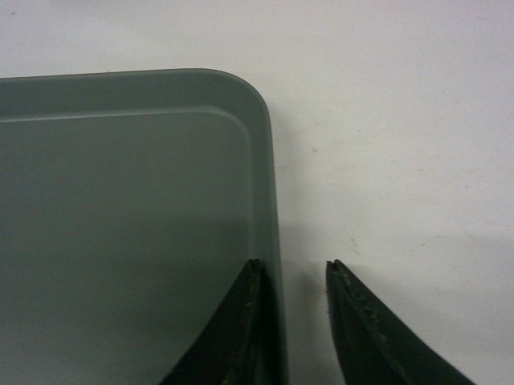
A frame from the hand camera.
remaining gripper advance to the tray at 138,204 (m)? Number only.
0.025
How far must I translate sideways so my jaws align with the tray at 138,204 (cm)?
left 5.6
